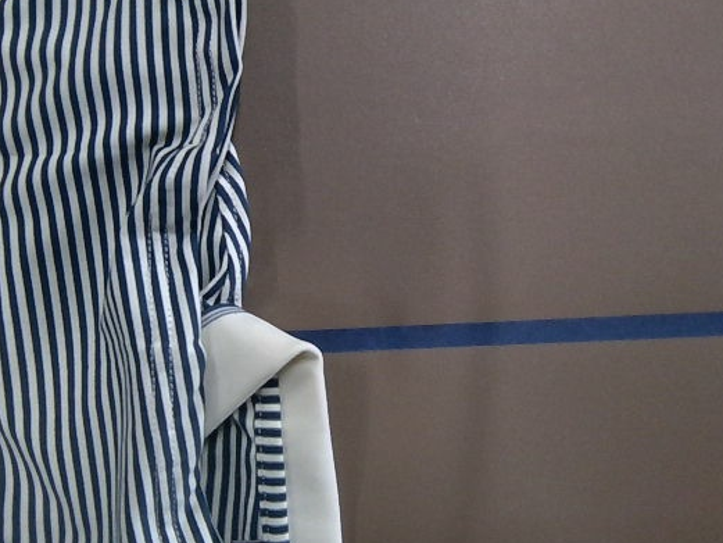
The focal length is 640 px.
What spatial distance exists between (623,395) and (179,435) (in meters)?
0.177

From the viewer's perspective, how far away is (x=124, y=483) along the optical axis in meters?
0.235

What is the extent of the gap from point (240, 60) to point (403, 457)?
0.172 metres

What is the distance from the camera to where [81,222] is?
0.260 meters

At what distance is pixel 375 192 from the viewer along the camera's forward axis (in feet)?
0.870

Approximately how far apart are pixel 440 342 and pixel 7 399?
0.574 feet

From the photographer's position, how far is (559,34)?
0.269m

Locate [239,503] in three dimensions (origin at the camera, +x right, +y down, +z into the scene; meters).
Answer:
(-0.049, 0.092, 0.252)

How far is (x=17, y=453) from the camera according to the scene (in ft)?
0.823

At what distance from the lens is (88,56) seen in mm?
256

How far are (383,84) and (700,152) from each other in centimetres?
13.2

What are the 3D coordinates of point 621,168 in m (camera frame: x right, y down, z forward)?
(0.106, -0.042, 0.266)

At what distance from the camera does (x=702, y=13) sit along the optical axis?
269 millimetres

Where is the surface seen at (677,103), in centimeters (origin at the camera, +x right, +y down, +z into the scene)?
(12.9, -6.9, 26.7)

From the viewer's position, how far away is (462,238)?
26.5 centimetres

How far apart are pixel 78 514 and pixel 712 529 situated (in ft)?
0.832

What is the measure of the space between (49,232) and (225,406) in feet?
0.331

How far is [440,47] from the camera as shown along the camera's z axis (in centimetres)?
26.9
